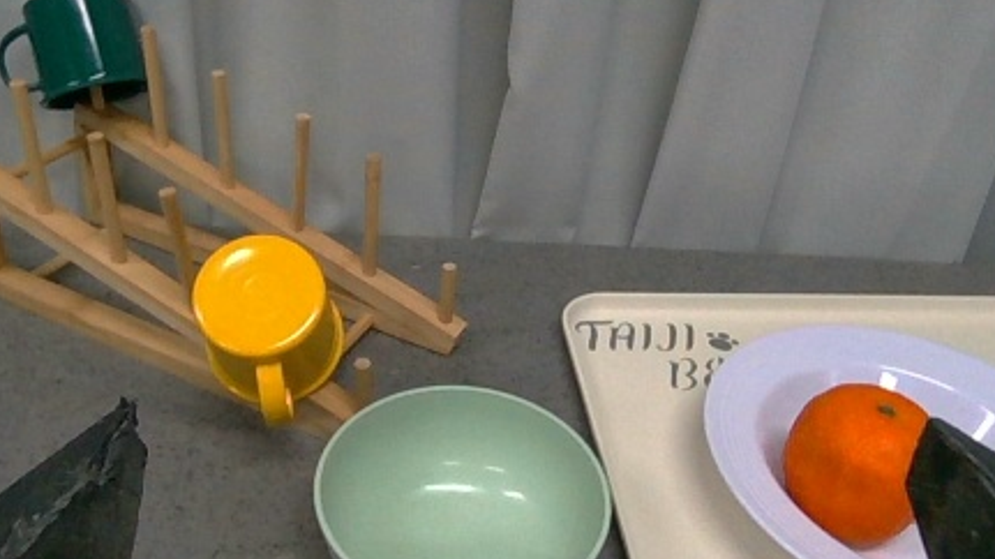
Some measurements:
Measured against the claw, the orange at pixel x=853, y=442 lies right.
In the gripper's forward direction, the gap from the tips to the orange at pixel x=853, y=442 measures 26.9 centimetres.
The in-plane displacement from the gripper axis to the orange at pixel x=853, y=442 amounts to 19.6 centimetres to the right and 22.8 centimetres down.
